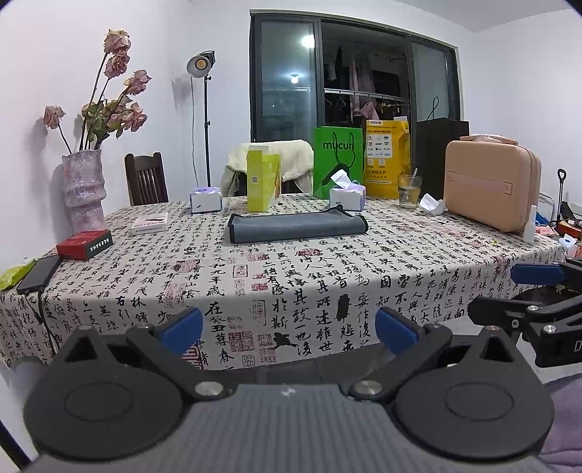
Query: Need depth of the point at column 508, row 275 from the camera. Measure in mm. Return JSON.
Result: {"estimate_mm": 436}
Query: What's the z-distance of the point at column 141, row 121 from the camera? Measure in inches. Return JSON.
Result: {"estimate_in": 24.0}
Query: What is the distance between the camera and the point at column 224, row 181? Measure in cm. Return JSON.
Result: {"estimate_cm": 174.9}
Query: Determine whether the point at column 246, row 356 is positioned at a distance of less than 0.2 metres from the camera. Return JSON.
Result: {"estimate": false}
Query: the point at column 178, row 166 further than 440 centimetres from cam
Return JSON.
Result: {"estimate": false}
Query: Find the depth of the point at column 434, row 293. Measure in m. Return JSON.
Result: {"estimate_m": 0.406}
